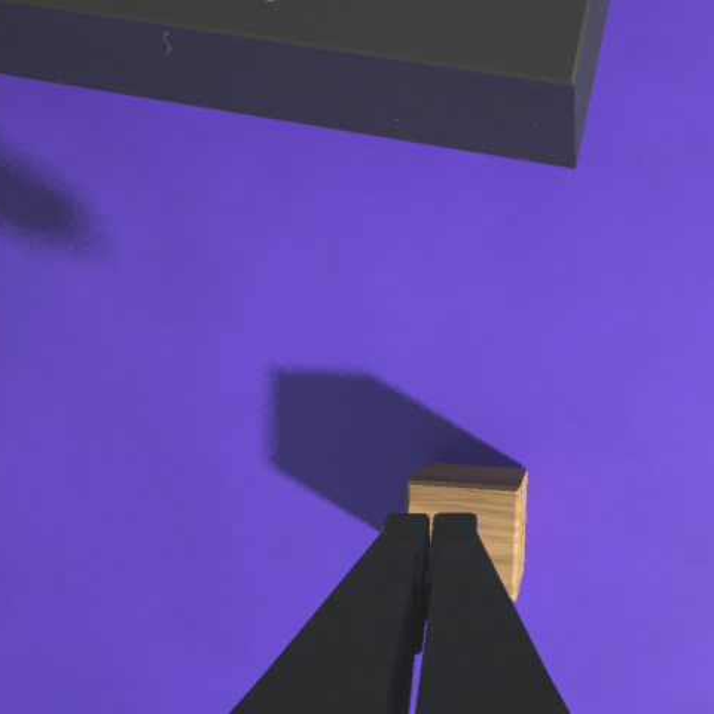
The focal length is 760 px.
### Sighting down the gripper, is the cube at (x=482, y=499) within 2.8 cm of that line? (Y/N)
Y.

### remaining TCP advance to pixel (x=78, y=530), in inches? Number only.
3.6

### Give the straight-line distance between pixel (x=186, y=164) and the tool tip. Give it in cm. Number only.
16.4

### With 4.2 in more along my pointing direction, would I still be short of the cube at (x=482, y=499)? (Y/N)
N.

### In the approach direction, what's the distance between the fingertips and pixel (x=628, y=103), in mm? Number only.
100

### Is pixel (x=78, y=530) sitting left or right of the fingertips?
left

